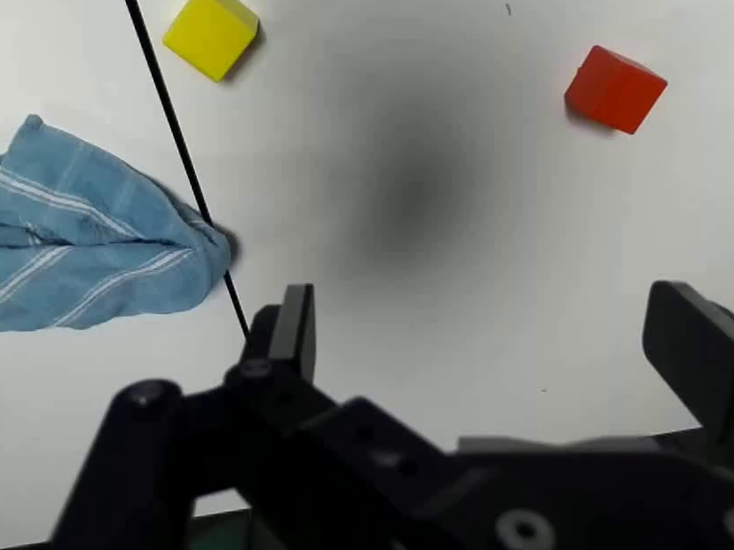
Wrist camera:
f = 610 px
I'd like to know the width of the orange block at pixel (612, 94). (Unit: cm)
Answer: 6.6 centimeters
Looking at this photo, what's the depth of the yellow block at pixel (210, 34)? (Unit: cm)
Answer: 43.8 centimeters
Estimate, in the real 3D scene, the distance from the yellow block at pixel (210, 34) to the orange block at pixel (612, 94). (Unit: cm)
Answer: 31.7 centimeters
